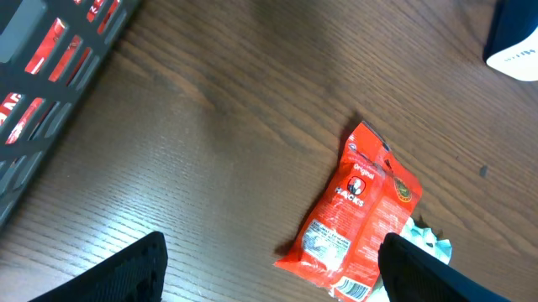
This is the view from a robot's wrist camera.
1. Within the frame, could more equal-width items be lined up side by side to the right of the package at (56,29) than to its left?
yes
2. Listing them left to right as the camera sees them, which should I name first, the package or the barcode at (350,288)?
the package
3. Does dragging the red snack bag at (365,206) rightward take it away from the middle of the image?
yes
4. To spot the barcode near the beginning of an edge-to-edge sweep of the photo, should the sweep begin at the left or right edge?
right
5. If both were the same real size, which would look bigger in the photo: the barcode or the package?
the package
